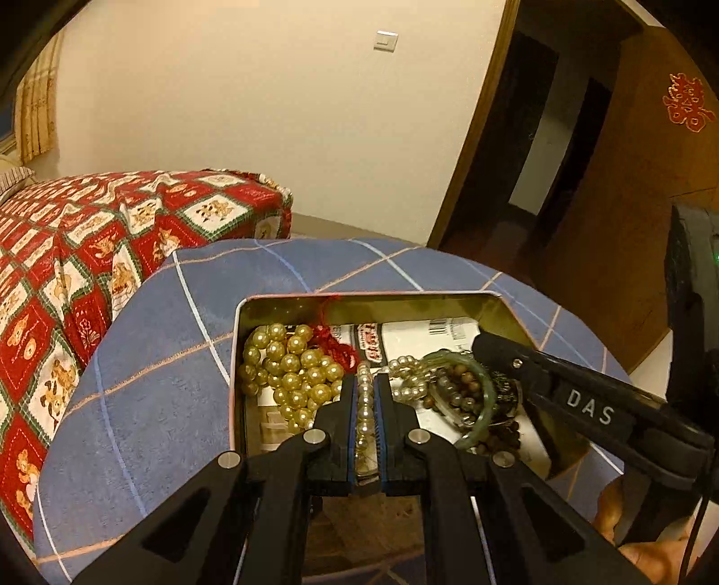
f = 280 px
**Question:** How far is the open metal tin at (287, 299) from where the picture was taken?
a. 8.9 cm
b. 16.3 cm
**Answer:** b. 16.3 cm

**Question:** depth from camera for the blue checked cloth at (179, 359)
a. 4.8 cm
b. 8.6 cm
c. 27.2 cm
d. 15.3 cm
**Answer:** d. 15.3 cm

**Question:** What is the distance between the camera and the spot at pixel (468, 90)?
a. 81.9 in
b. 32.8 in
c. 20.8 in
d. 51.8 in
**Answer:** b. 32.8 in

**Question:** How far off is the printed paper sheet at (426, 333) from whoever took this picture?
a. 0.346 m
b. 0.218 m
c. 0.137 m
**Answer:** b. 0.218 m

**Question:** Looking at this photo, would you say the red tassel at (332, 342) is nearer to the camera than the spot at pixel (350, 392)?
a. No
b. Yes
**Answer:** a. No

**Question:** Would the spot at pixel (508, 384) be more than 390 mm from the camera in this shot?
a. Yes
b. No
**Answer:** b. No

